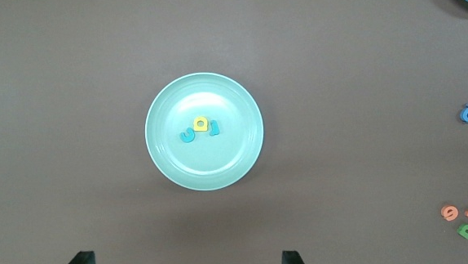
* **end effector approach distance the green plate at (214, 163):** 385 mm
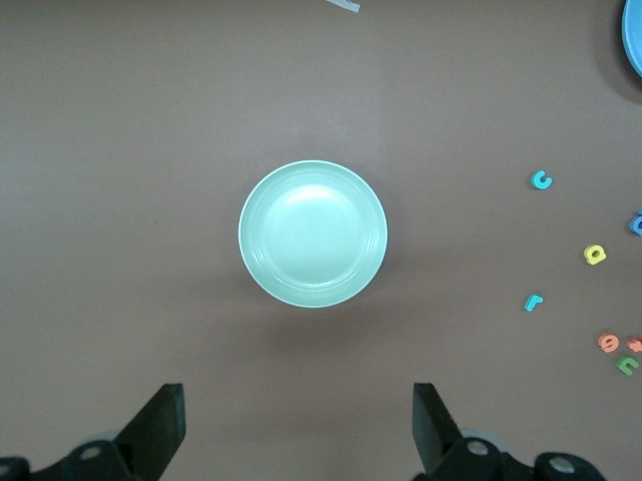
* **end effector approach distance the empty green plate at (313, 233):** 373 mm
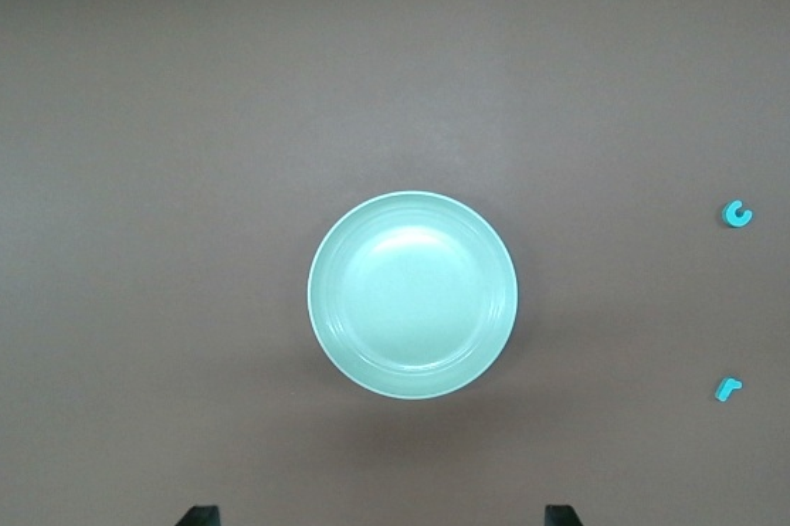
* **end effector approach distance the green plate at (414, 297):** 375 mm
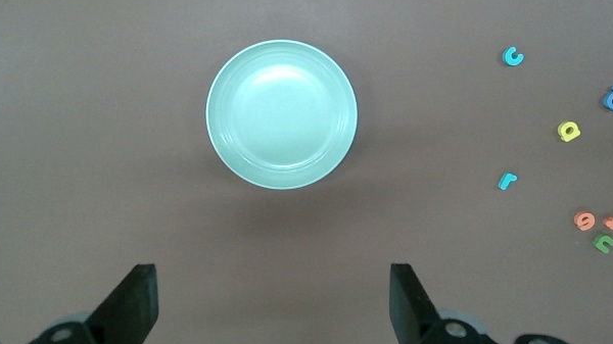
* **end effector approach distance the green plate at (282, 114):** 375 mm
